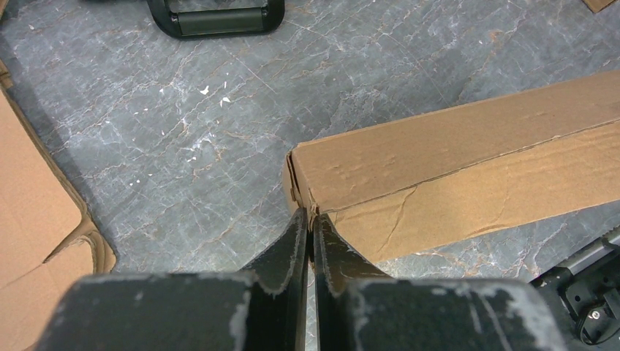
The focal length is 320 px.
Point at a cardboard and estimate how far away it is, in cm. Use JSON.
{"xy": [436, 178], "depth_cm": 14.4}
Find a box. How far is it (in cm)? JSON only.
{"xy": [55, 248], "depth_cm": 29.1}
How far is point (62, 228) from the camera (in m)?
0.29
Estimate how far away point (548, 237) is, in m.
0.35
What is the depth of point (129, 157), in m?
0.33
